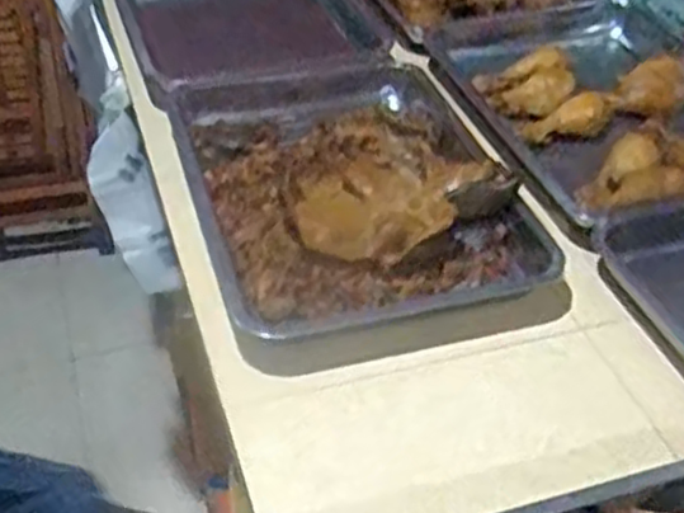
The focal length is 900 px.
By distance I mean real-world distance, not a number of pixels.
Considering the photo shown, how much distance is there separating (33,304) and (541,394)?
1690 mm

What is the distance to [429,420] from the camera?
669mm

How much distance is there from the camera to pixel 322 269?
2.529ft

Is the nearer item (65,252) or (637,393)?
(637,393)

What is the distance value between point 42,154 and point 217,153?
1276 millimetres

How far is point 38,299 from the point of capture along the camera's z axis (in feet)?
7.004

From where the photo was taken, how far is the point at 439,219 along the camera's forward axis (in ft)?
2.650

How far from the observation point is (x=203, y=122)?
961mm

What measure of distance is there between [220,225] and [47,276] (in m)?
1.466

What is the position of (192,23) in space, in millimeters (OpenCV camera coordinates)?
(-215, -335, 1282)

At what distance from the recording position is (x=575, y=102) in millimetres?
975

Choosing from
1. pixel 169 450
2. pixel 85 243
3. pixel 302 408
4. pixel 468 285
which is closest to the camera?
pixel 302 408

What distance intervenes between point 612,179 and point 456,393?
0.315m

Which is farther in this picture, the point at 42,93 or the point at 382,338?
the point at 42,93

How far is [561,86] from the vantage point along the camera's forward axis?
99.0 centimetres

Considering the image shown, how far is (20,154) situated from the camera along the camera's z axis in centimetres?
204.5

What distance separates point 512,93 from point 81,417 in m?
1.343

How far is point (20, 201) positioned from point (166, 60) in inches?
37.98

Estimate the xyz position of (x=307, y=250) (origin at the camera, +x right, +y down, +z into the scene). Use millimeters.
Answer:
(-30, -5, 771)

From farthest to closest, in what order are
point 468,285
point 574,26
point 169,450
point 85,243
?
point 85,243 > point 169,450 > point 574,26 > point 468,285

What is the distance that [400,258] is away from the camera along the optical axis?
0.771 m

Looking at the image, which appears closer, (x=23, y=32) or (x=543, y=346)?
(x=543, y=346)

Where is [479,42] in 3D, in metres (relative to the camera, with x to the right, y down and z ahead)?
(0.162, -0.253, 1.071)
